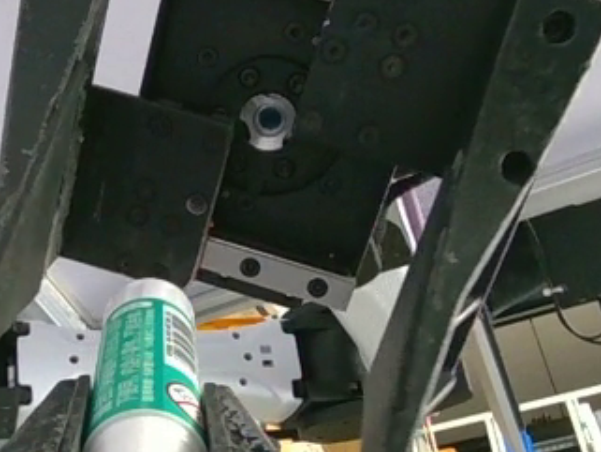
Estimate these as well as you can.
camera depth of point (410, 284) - 7.2 in
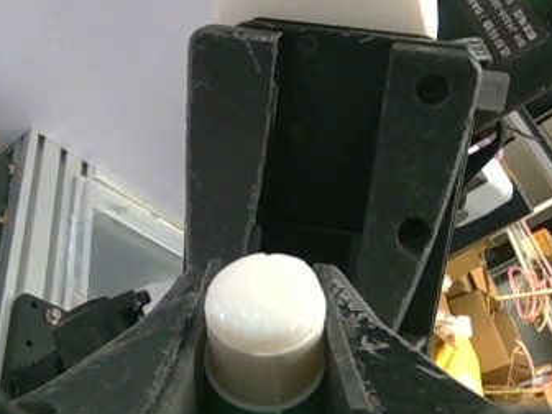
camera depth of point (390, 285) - 6.8 in
